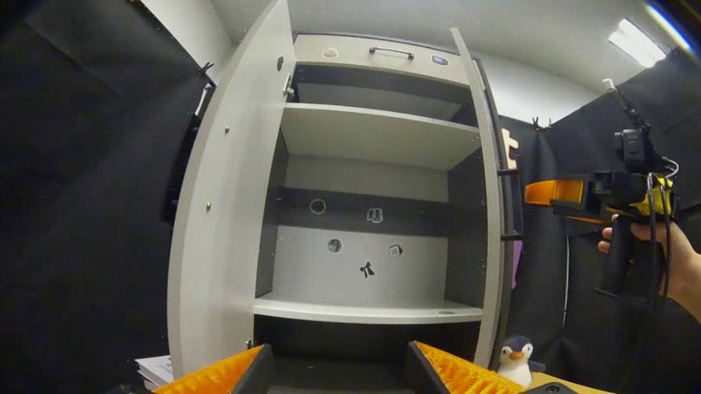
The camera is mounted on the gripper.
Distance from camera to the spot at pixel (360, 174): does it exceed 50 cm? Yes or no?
yes
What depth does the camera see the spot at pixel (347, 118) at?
It's about 56.8 cm away.
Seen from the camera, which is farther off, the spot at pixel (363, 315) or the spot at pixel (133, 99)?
The spot at pixel (133, 99) is the farther one.
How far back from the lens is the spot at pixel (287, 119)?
Approximately 57.3 cm.
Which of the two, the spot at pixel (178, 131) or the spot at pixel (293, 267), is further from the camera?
It's the spot at pixel (178, 131).
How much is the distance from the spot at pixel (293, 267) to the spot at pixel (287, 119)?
Close to 41.1 cm.
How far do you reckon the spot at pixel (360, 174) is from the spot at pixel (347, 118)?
About 22.8 cm.
